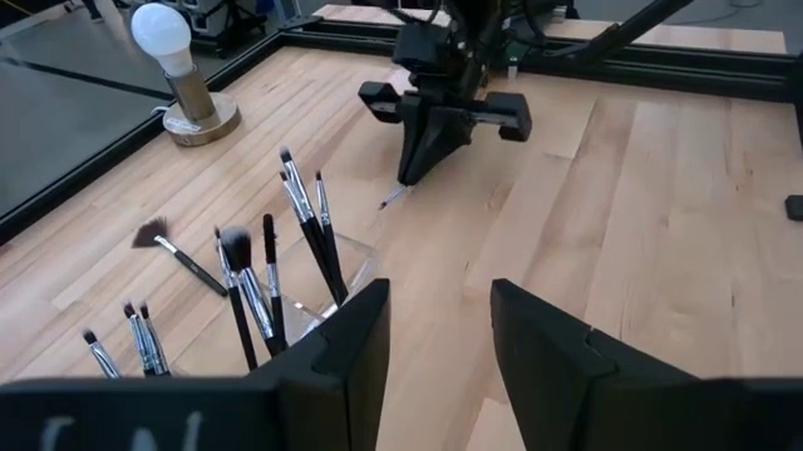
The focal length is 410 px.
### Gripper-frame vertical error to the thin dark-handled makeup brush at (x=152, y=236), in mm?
95 millimetres down

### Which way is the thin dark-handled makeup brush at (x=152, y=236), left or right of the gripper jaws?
left

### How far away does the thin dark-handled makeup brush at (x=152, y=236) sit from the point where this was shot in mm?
421 millimetres

